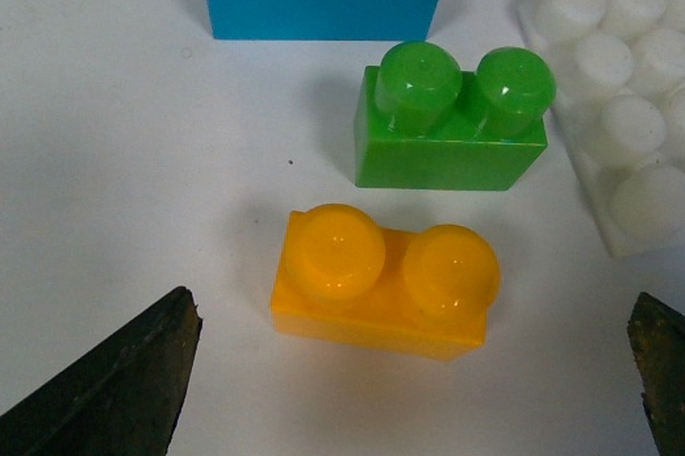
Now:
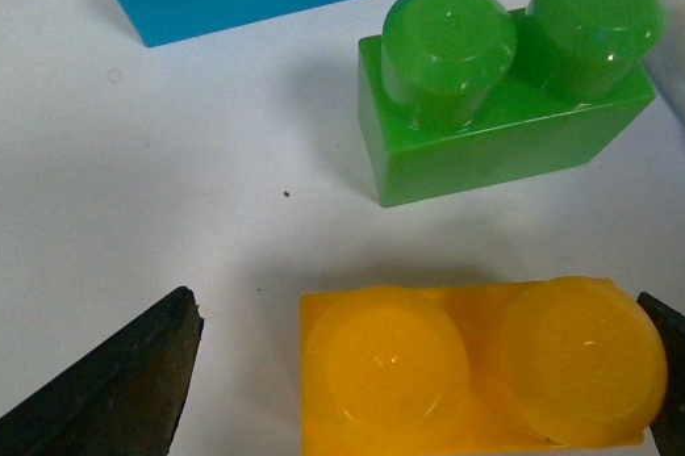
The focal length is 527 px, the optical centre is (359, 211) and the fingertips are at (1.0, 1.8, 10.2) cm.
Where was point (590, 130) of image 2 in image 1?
[505, 161]
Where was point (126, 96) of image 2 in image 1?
[191, 69]
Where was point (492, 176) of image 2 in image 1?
[437, 182]
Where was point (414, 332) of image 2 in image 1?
[358, 229]
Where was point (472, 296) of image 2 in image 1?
[398, 235]
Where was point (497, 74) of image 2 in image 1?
[446, 105]
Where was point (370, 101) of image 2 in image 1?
[363, 108]
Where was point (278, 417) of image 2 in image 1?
[254, 306]
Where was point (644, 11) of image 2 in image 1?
[543, 87]
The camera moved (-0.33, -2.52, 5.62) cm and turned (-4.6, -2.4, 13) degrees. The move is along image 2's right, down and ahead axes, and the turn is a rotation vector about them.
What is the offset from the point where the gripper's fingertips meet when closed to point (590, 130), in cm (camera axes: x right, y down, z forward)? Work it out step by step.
Match in image 1: (505, 161)
Lens distortion: small
Corrected for the turn = (505, 161) rotated by (4.6, 2.4, -13) degrees = (511, 82)
Disparity in x = 511 - 590 = -79 px
Pixels from centre = 511 - 359 = 152 px
Depth = (focal length × move right - pixels from centre × move ahead) / disparity = (527 × (-0.33) - 152 × 5.62) / (-79) = (-173.91 - 854.24) / (-79) = -1028.15 / (-79) = 13.0 cm
Right of the camera = (x - centre x) × depth / focal length = (590 - 359) × 13.0 / 527 = 5.7 cm
Down from the camera = (y - centre y) × depth / focal length = (130 - 211) × 13.0 / 527 = -2.0 cm
Offset = (right, down, depth) - fingertips = (5.7, -2.0, 13.0) - (1.0, 1.8, 10.2) = (4.7, -3.8, 2.8) cm
Is that point where the fingertips would close? no
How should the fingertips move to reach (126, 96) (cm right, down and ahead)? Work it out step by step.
Match in image 1: (191, 69)
Lens distortion: small
Corrected for the turn = (191, 69) rotated by (4.6, 2.4, -13) degrees = (179, 65)
Disparity in x = 179 - 126 = 53 px
Pixels from centre = 179 - 359 = -180 px
Depth = (focal length × move right - pixels from centre × move ahead) / disparity = (527 × (-0.33) - (-180) × 5.62) / 53 = (-173.91 - (-1011.6)) / 53 = 837.69 / 53 = 15.8 cm
Right of the camera = (x - centre x) × depth / focal length = (126 - 359) × 15.8 / 527 = -7.0 cm
Down from the camera = (y - centre y) × depth / focal length = (96 - 211) × 15.8 / 527 = -3.4 cm
Offset = (right, down, depth) - fingertips = (-7.0, -3.4, 15.8) - (1.0, 1.8, 10.2) = (-8.0, -5.2, 5.6) cm
Is that point where the fingertips would close? no
